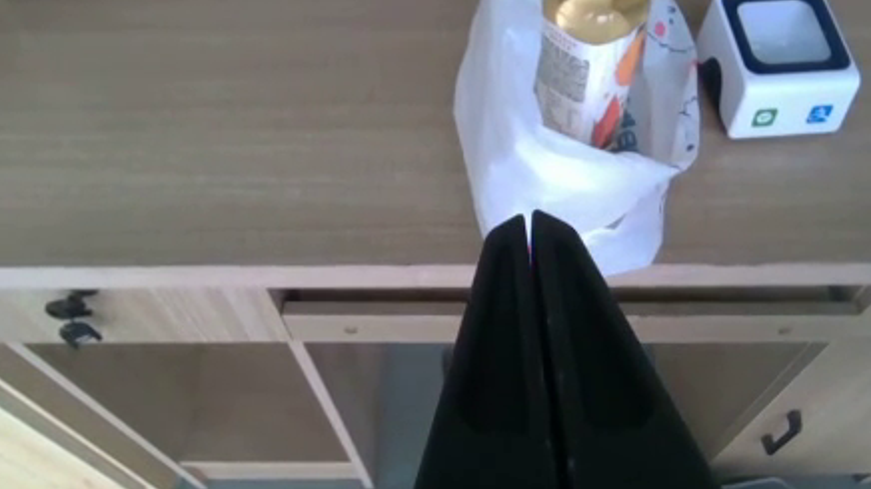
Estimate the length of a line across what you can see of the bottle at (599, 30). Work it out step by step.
Actual size ~ 6.7 cm
Opposite edges: (545, 23), (644, 36)
Size in pixels = sqrt((644 - 545)**2 + (36 - 23)**2) = 100 px
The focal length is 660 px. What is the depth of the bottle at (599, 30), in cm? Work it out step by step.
Depth = focal length * actual size / size in pixels = 660 * 6.7 / 100 = 44.2 cm
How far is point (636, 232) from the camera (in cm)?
46.6
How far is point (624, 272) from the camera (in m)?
0.481
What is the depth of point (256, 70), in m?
0.610
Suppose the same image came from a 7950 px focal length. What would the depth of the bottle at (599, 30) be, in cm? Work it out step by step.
Depth = focal length * actual size / size in pixels = 7950 * 6.7 / 100 = 532.6 cm
